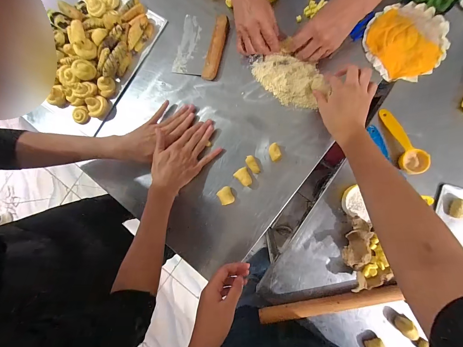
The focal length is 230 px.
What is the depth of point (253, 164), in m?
0.50
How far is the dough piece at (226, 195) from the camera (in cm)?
50.8
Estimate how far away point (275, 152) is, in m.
0.49
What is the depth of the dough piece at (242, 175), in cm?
50.5
